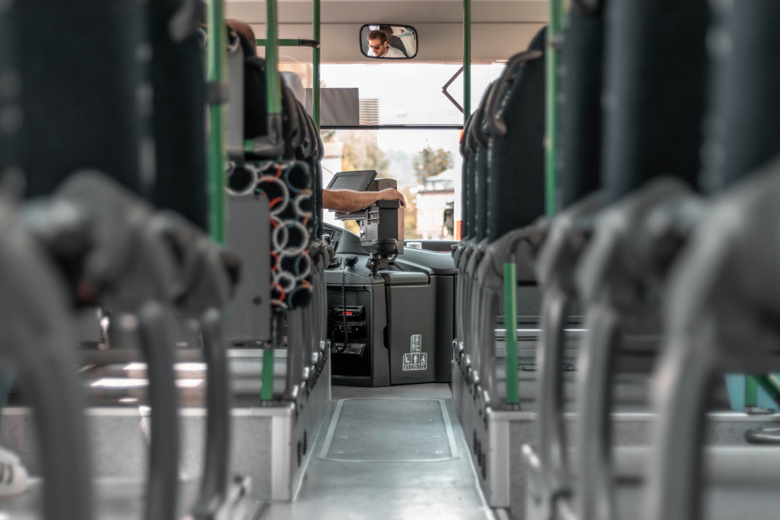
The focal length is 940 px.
Tell me how much more distant the textured floor panel located at (389, 430) is than the dark gray seat back located at (517, 146). (Unit: cm) Answer in JSON. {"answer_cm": 65}
The green vertical pole located at (512, 330): more than 700 cm from the lens or not? Answer in JSON. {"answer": false}
what depth is the spot at (159, 377) at
(Unit: cm) Answer in JSON. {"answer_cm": 164}
Is the display monitor more in the foreground than the bus seat located at (505, 209)? Answer in JSON. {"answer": false}
Less than 300 cm from the camera: is that where the spot at (651, 234) is? Answer in JSON. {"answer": true}
